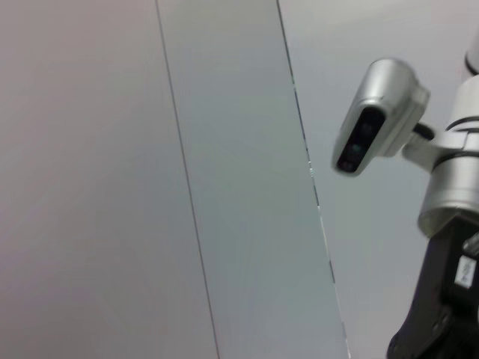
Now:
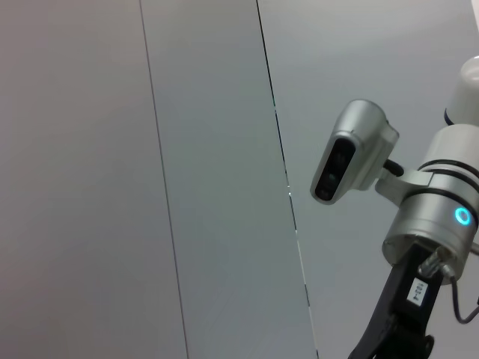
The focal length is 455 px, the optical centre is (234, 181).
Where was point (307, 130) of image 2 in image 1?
[327, 105]
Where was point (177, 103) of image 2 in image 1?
[193, 83]
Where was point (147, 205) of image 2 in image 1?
[167, 188]
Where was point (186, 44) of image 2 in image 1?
[200, 21]
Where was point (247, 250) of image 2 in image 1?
[270, 230]
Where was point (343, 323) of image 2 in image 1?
[370, 300]
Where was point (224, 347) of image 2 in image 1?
[251, 327]
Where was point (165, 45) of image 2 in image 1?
[179, 23]
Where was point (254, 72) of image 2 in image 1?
[270, 47]
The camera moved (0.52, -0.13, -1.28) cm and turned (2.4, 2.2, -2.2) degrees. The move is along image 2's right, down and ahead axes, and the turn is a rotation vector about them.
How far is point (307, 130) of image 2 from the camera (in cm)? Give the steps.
Same point in image 1: (327, 105)
Lens distortion: small
Corrected for the turn = (327, 105) rotated by (-2.4, -2.2, 2.2) degrees = (311, 128)
Disparity in x = 311 - 307 = 4 px, too small to triangulate
Depth: about 92.0 cm
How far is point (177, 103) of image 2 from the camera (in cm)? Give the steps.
Same point in image 1: (193, 83)
Lens distortion: small
Corrected for the turn = (193, 83) rotated by (-2.4, -2.2, 2.2) degrees = (179, 101)
Disparity in x = 179 - 177 = 2 px, too small to triangulate
Depth: about 67.8 cm
